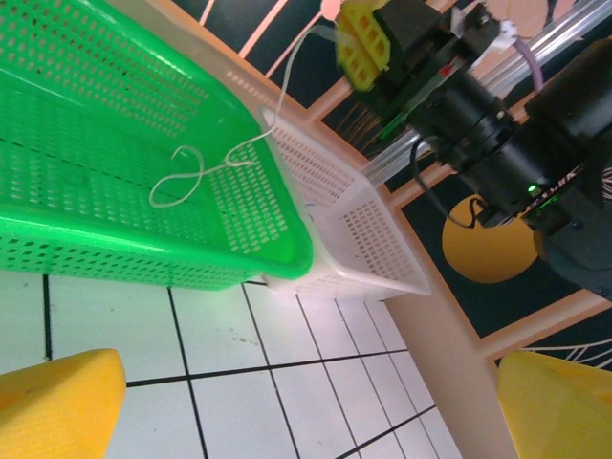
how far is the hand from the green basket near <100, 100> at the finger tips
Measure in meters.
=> 0.392 meters.
